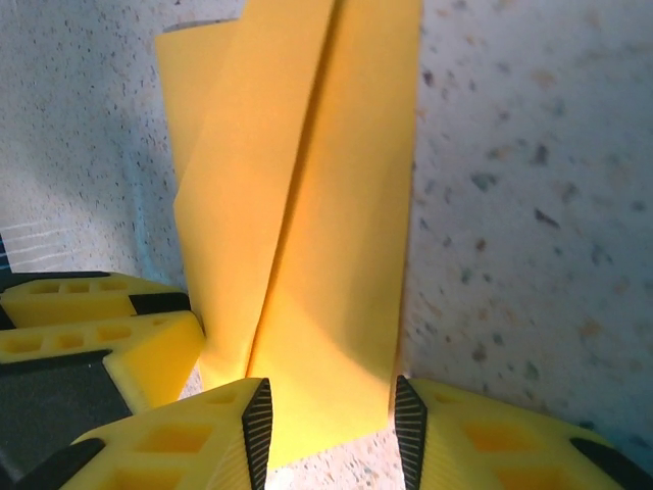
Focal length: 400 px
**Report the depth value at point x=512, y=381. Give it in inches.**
3.0 in

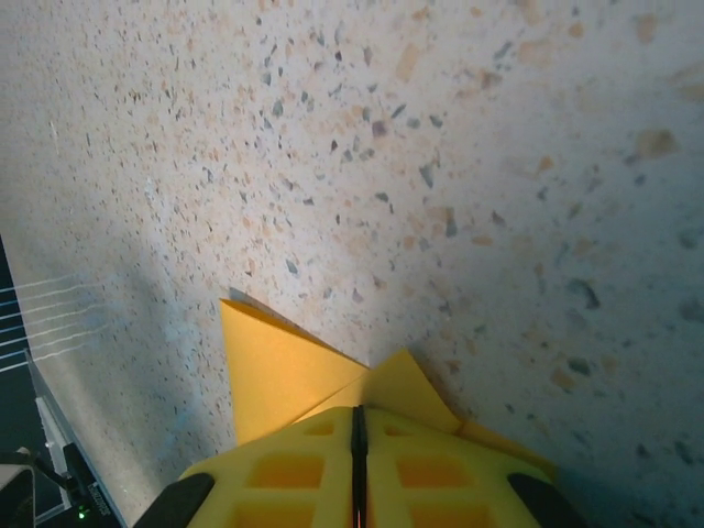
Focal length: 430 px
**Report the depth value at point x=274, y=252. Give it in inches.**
4.1 in

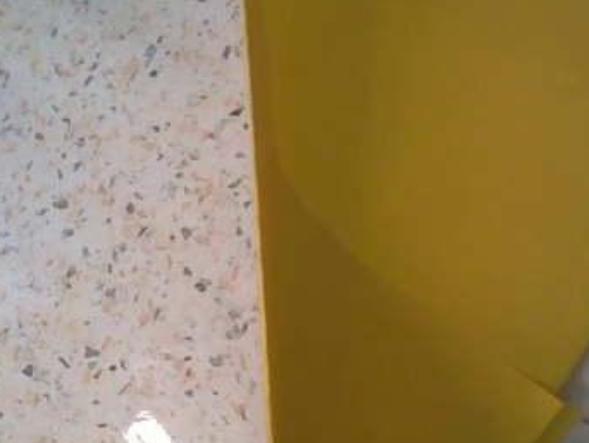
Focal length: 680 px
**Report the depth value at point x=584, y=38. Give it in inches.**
4.6 in

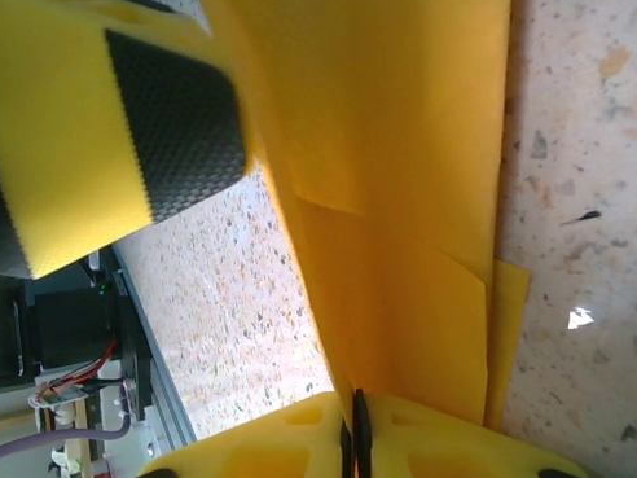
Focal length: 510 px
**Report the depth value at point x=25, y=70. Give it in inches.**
3.0 in

